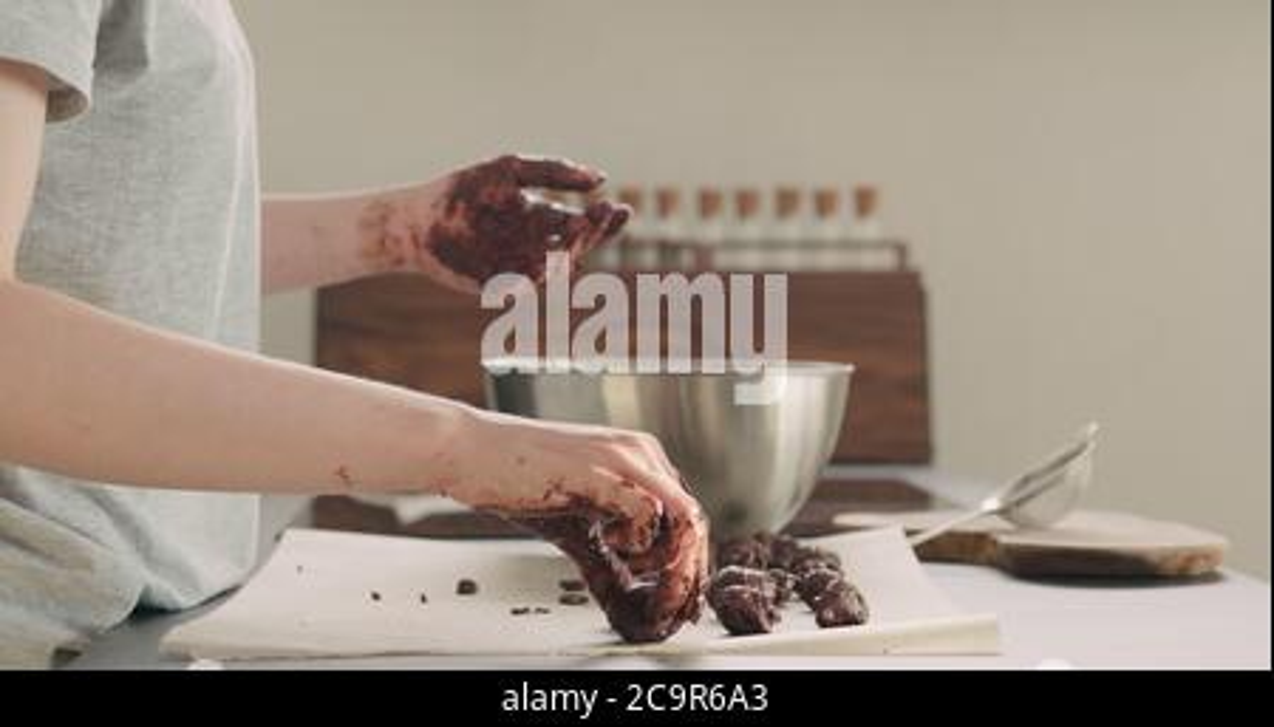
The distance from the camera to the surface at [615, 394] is 5 ft.
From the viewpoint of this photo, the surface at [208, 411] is 4 ft away.
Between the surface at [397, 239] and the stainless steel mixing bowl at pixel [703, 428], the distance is 1 ft.
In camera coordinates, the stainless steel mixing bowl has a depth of 5 ft.
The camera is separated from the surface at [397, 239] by 6 ft.
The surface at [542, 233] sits 6 ft from the camera.
